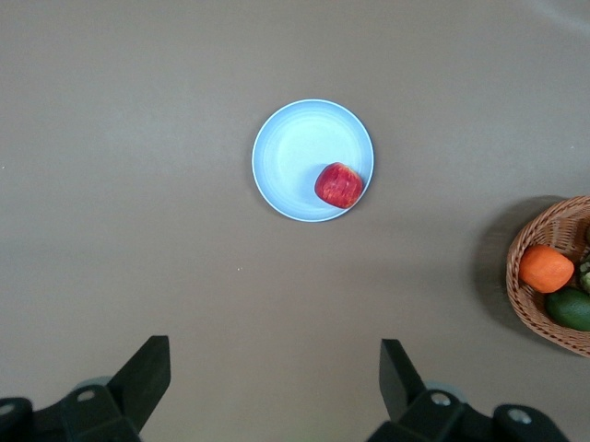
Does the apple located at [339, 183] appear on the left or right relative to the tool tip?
right
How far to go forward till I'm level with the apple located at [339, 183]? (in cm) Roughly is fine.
41
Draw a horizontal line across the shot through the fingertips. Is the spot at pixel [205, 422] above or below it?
below
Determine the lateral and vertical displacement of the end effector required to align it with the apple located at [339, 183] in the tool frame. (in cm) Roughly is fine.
8 to the right; 9 up
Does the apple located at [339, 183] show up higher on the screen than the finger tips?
yes
